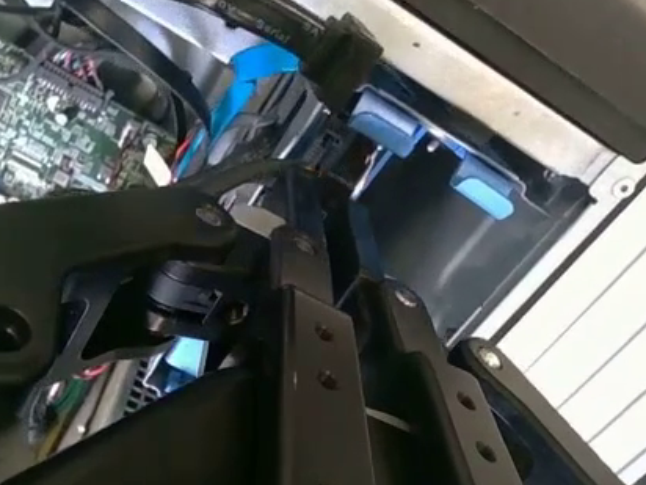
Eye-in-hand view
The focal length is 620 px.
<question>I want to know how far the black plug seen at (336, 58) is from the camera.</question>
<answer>110 millimeters</answer>
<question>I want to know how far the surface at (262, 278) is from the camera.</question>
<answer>111 millimeters</answer>
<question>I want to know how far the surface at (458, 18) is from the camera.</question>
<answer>128 millimeters</answer>
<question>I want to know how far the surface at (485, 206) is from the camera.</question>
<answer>159 millimeters</answer>
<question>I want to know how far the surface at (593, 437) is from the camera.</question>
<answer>420 millimeters</answer>
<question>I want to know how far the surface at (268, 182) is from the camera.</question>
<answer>153 millimeters</answer>
